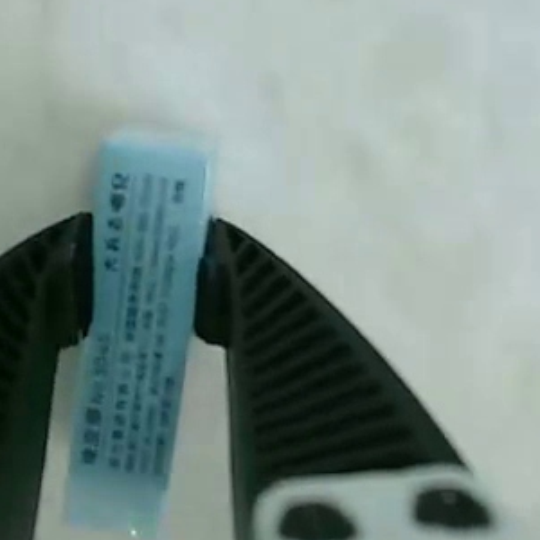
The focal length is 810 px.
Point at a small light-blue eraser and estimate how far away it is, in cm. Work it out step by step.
Location: (153, 197)
Endpoints: (122, 530), (157, 138)
Size in the image = √((157 − 122)² + (530 − 138)²) = 394 px
Physical size ≈ 6.8 cm
Depth = focal length × physical size ÷ size in the image = 810 × 6.8 ÷ 394 = 14.0 cm
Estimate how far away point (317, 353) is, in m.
0.105
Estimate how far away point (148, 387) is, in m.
0.136
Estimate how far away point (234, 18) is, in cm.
14.3
